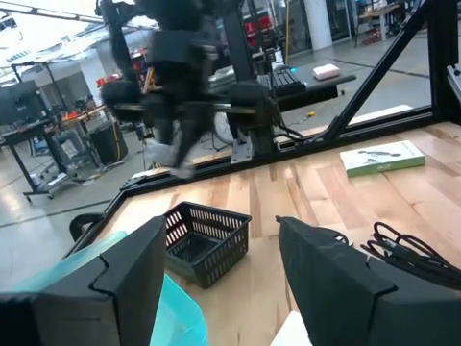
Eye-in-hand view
Query: The gripper must shift which way to line up with the teal bin @ column 168, row 331, left or right?
Result: Left
Query: Along the approach direction, how far is the teal bin @ column 168, row 331 past the fingertips?
Result: 225 mm
Query: Which way, up or down in its own camera frame, should the end effector shift to point directly at the teal bin @ column 168, row 331?
Result: Down
